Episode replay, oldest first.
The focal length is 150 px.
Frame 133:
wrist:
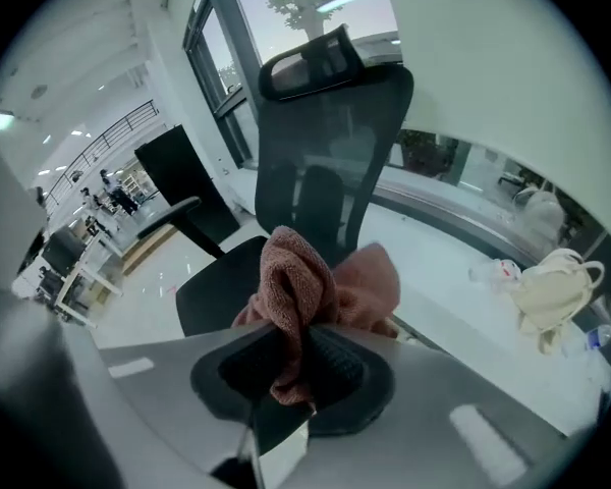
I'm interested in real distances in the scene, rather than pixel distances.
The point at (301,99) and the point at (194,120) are 1584 millimetres apart.
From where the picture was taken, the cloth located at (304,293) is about 92 millimetres away.
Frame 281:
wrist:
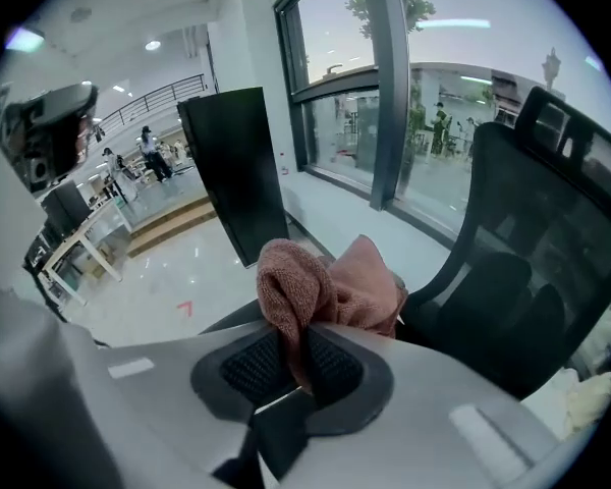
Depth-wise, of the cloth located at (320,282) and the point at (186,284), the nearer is the cloth located at (320,282).
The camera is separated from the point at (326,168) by 1266 millimetres.
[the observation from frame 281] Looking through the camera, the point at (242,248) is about 994 millimetres away.
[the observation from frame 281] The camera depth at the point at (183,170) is 3311 millimetres.
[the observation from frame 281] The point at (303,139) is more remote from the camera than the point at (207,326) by 439 millimetres.
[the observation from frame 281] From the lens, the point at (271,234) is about 1057 millimetres away.
